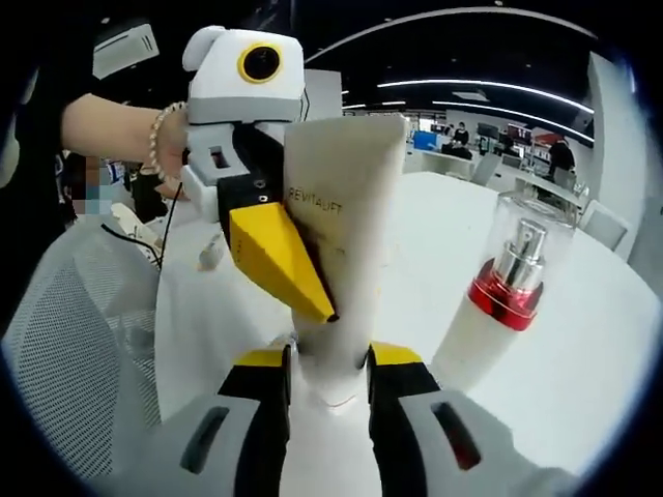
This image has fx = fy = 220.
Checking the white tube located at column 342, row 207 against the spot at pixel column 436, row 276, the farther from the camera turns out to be the spot at pixel column 436, row 276.
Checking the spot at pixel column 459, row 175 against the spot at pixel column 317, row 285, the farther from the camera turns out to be the spot at pixel column 459, row 175.
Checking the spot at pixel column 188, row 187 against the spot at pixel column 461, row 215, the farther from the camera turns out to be the spot at pixel column 461, row 215.
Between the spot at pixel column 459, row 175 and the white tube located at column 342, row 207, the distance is 270 cm.
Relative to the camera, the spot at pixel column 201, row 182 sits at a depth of 8 cm.
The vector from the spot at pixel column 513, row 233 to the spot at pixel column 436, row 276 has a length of 24 cm.
